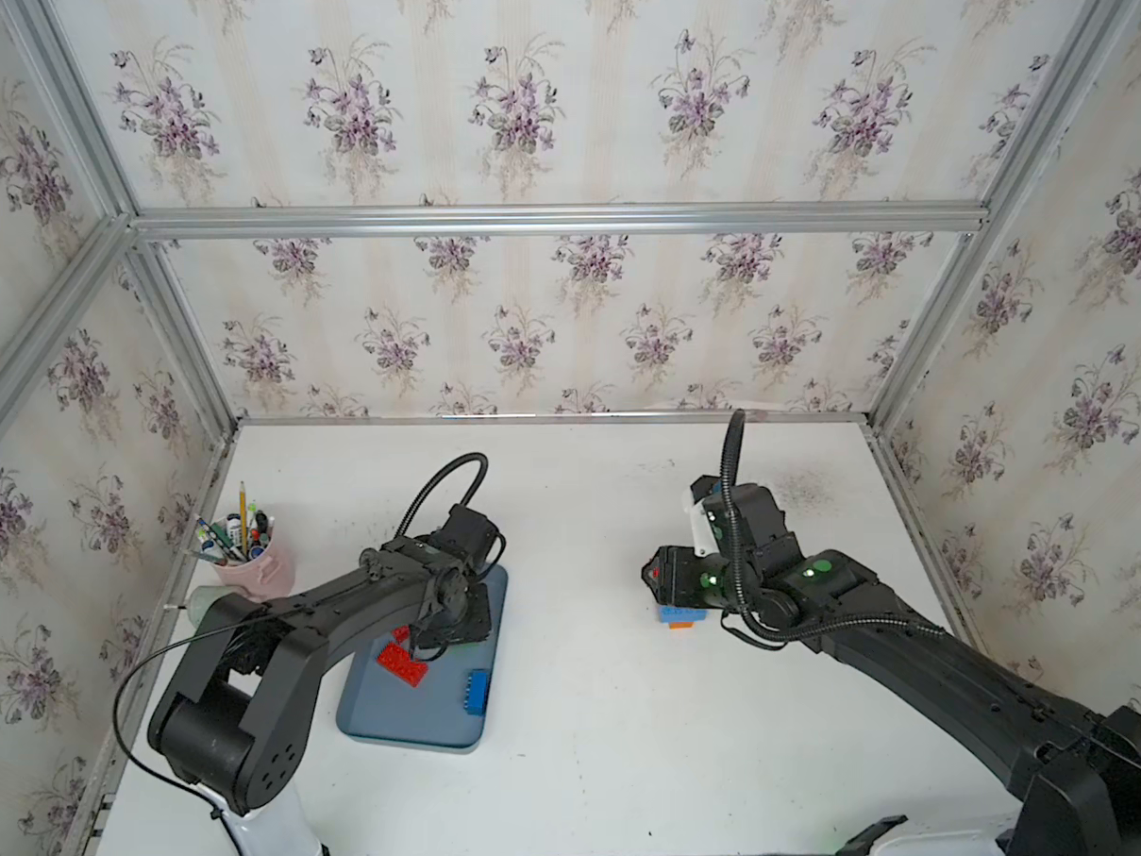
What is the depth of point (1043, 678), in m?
0.914
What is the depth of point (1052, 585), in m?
0.898
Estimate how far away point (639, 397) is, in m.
1.263
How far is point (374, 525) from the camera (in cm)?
109.5
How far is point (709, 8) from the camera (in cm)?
81.4
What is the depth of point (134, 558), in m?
1.006
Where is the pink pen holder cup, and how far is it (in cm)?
(250, 574), 92.7 cm
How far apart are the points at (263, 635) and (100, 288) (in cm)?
61.3
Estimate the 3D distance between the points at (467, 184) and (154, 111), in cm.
40.0
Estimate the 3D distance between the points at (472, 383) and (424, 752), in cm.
63.1
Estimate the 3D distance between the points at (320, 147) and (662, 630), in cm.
80.7
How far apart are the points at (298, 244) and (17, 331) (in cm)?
39.3
